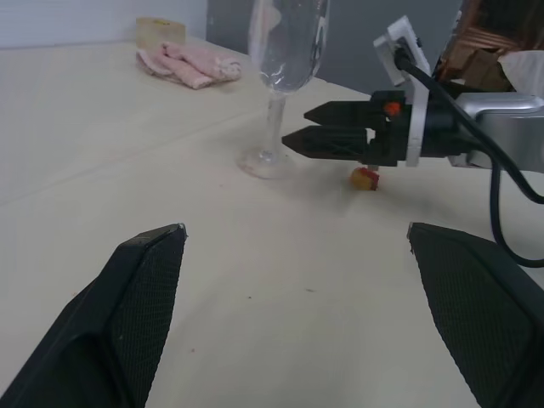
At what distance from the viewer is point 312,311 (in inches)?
8.82

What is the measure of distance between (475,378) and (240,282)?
0.18 metres

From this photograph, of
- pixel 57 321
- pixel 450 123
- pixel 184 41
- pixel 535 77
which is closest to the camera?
pixel 57 321

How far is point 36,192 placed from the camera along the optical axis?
27.3cm

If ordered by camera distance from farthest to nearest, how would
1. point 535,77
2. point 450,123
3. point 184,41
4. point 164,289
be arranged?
point 535,77
point 184,41
point 450,123
point 164,289

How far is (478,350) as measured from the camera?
71 mm

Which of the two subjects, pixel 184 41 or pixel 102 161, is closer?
pixel 102 161

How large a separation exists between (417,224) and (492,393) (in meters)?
0.05

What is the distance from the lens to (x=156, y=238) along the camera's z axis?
8.5 cm

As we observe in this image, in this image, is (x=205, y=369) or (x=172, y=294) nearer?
(x=172, y=294)

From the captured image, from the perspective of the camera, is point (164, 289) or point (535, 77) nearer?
point (164, 289)

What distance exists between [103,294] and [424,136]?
0.27 metres

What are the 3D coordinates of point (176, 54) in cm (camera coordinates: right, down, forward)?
(-15.5, -24.7, 54.0)

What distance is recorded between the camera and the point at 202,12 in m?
0.82

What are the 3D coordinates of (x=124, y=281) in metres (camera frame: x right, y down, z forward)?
(-0.029, 0.015, 0.066)

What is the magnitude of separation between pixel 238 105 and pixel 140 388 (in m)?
0.47

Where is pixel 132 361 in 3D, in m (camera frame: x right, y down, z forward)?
(-0.028, 0.031, 0.066)

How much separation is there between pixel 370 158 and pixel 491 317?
9.27 inches

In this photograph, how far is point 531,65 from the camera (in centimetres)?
112.5

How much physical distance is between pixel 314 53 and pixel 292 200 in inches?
5.16

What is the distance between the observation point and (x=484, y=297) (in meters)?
0.07

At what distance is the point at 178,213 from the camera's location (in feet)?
0.92

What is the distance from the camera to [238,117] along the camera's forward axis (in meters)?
0.46
